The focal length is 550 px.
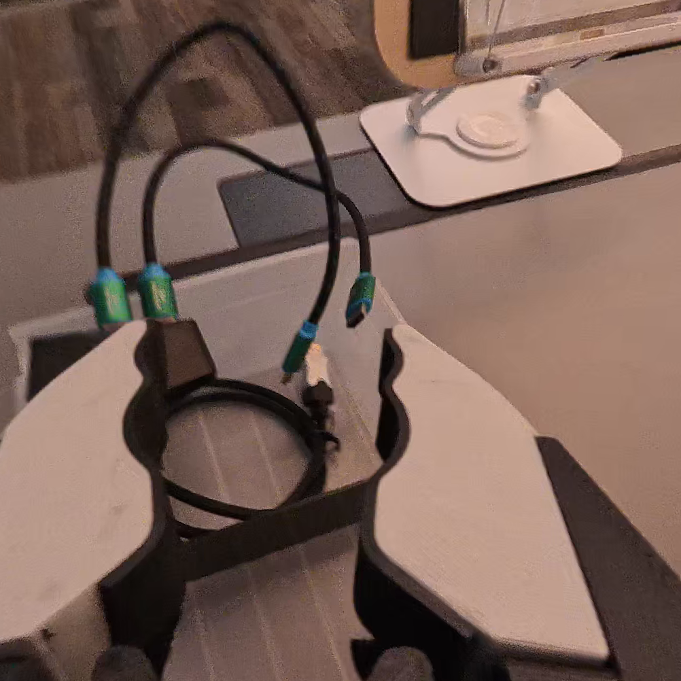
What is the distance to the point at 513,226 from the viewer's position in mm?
521

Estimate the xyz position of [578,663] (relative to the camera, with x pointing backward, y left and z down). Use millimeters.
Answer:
(-62, -25, 36)

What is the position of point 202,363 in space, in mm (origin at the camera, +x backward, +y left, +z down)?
(-303, 81, 14)

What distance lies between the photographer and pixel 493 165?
563 mm

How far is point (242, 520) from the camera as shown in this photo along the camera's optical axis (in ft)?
0.956

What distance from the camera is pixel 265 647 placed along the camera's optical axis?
0.981ft

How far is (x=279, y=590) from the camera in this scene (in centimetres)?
31.8

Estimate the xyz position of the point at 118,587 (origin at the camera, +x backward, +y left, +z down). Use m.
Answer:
(-0.063, 0.028, 0.031)

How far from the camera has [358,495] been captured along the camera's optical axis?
302 mm

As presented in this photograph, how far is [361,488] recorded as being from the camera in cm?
29.1

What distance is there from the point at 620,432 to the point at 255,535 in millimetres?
267

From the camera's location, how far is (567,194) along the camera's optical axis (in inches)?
21.71

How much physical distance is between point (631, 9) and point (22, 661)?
0.530m

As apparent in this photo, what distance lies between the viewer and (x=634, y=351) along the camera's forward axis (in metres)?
0.447
